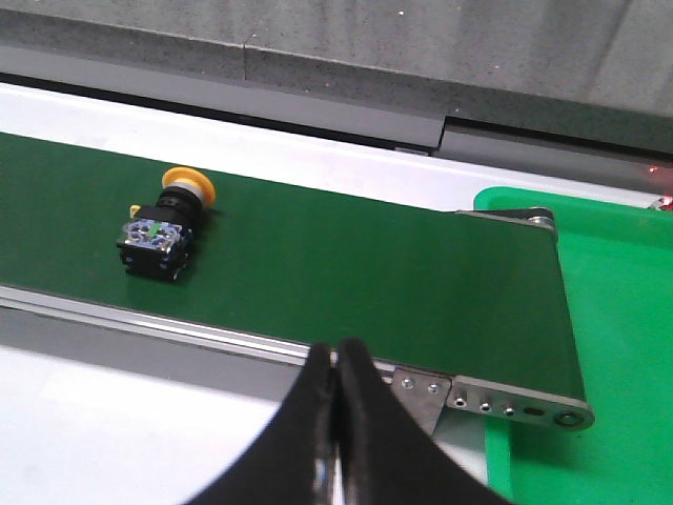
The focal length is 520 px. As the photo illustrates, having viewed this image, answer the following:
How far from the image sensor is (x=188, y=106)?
23.48 inches

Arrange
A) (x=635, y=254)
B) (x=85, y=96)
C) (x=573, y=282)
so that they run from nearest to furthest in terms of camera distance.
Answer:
(x=573, y=282), (x=635, y=254), (x=85, y=96)

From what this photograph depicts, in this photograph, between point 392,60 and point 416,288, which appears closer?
point 416,288

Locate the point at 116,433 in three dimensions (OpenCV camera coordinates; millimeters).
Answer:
(-134, 120, 324)

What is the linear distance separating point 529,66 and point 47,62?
0.528 meters

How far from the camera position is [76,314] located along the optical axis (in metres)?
0.318

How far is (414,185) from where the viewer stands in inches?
21.11

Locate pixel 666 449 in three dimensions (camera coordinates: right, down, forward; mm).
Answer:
(219, 138, 342)

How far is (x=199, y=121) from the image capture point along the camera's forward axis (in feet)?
1.936

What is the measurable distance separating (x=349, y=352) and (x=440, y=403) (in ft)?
0.734

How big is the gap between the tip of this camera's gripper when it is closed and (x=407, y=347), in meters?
0.198

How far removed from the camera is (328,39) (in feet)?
1.815

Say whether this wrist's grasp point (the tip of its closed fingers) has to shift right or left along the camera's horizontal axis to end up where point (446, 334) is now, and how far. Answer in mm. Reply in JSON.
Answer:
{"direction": "right", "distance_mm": 66}

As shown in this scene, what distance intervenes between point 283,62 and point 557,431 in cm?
40.8

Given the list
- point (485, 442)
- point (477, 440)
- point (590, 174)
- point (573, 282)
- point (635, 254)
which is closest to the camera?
point (485, 442)

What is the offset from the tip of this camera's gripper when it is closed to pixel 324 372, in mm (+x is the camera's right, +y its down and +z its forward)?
(-5, -7, -21)

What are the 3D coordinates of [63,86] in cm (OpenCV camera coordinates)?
(-31.4, -17.9, 60.9)

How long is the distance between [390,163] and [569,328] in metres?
0.285

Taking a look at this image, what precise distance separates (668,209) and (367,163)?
1.022 ft

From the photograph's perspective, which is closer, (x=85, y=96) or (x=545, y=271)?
(x=545, y=271)

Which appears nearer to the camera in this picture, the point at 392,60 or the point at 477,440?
the point at 477,440

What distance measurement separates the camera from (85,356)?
1.187 feet

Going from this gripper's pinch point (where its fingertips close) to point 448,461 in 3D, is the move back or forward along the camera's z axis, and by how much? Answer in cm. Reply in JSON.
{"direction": "back", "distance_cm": 4.7}

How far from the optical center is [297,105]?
1.873 ft

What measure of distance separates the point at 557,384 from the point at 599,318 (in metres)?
0.156

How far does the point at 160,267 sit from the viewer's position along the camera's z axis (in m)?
0.321

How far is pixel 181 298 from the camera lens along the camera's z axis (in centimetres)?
32.1
